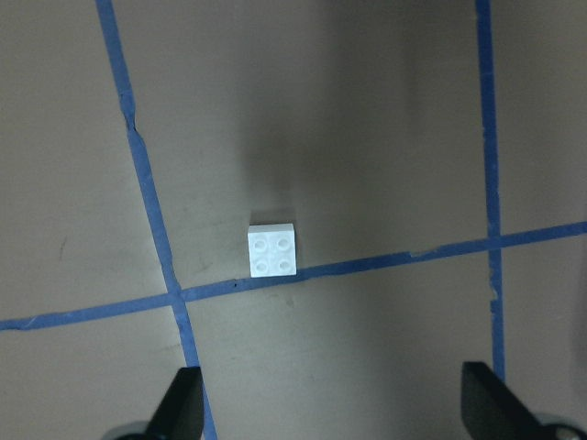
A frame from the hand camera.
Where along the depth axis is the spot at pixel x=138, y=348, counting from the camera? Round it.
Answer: About 32 cm.
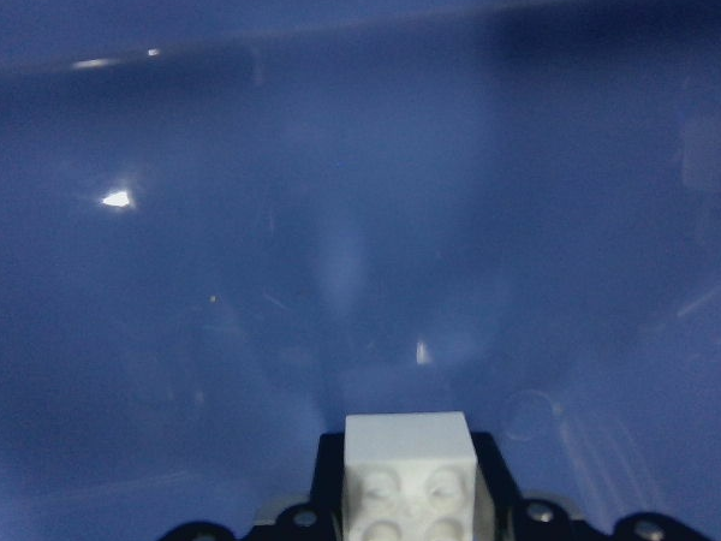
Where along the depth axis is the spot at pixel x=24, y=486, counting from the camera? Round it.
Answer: About 15 cm.
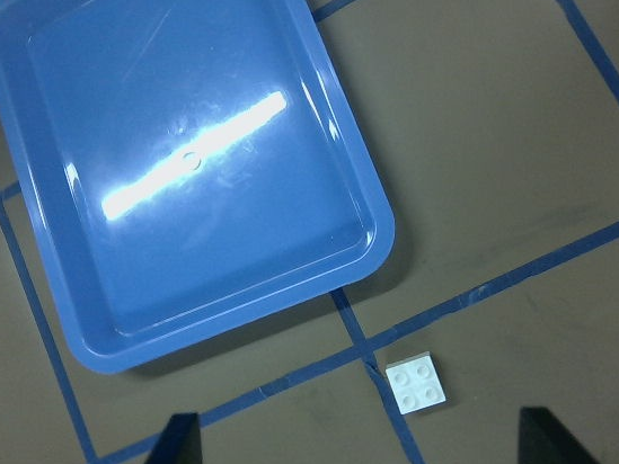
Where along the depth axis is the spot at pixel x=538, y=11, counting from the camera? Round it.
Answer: About 37 cm.
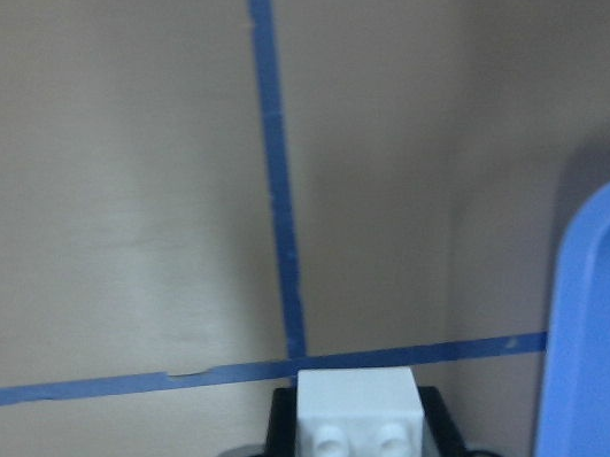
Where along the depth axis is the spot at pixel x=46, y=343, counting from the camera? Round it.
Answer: About 26 cm.
